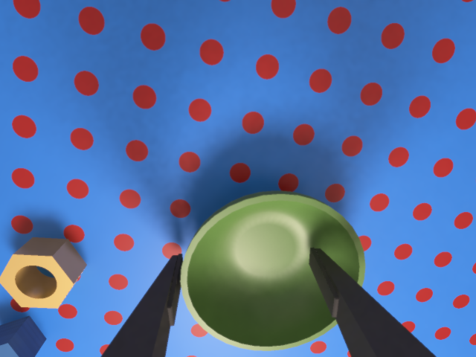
The cube appears at a camera distance of 16 cm.
The TCP reaches the nut after a tool-frame translation of 12 cm to the left, 1 cm down and 0 cm forward.
Of the bowl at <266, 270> and the spot at <451, 50>, the fingertips are closer to the bowl.
Getting the fingertips onto the spot at <463, 292> requires moving 14 cm to the right, 4 cm down and 1 cm forward.
Going by the hand-eye camera, the hand must shift toward the cube down.
To aim directly at the spot at <430, 312>, the end effector must shift, in its own camera frame, down.
The lateral shift required before the jaws line up with the cube is 13 cm to the left.
The left-right offset of the spot at <430, 312> with respect to the end effector is 12 cm to the right.
